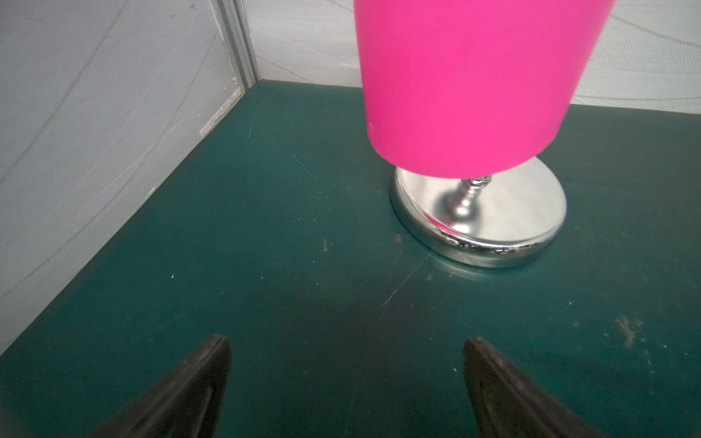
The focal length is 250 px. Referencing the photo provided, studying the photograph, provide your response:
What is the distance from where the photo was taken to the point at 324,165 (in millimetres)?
263

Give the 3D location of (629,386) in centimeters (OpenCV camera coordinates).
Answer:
(16.0, 9.1, 13.8)

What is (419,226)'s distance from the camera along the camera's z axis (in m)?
0.20

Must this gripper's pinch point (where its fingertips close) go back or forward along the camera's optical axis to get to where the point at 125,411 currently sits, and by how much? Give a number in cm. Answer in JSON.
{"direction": "back", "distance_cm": 3.4}

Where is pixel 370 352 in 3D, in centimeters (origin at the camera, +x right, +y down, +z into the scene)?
(1.4, 8.1, 15.3)

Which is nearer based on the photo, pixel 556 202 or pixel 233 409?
pixel 233 409

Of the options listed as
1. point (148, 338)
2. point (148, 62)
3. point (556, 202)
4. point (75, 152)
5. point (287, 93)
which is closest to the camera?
point (148, 338)

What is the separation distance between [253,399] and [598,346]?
0.21m

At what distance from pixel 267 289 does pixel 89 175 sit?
0.715 feet

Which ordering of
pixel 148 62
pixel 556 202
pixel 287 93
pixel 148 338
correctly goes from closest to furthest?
1. pixel 148 338
2. pixel 556 202
3. pixel 148 62
4. pixel 287 93

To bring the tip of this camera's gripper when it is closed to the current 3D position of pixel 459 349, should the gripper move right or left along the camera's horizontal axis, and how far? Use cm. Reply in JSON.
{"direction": "right", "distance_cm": 7.0}

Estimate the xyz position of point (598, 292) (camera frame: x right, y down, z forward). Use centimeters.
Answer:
(17.6, 5.1, 17.1)

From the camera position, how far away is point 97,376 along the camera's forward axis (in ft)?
0.49

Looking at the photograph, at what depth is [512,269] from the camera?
0.600 feet

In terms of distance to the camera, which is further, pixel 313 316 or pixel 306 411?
pixel 313 316

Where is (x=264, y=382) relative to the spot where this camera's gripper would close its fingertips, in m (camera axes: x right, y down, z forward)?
(-0.050, 0.043, 0.050)

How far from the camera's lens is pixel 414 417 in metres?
0.13

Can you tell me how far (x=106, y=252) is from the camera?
208mm

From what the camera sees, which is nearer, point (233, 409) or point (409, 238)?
point (233, 409)

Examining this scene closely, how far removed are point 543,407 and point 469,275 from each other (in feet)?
0.40

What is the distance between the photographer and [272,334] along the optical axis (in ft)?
0.53

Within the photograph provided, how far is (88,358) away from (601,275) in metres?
0.35

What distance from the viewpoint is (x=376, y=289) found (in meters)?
0.18

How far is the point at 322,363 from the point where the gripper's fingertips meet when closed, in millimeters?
67

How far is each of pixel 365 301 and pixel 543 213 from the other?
0.15 meters

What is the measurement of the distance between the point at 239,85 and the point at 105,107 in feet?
0.67

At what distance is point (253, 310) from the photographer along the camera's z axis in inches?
6.75
